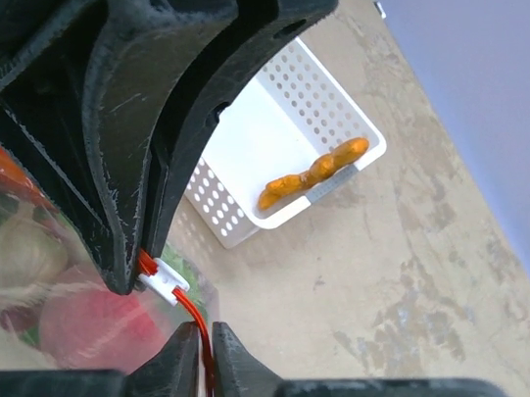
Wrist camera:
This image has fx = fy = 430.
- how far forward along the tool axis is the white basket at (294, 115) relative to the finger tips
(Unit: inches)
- Around 15.9 inches
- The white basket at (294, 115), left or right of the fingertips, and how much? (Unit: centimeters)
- Right 11.3 centimeters
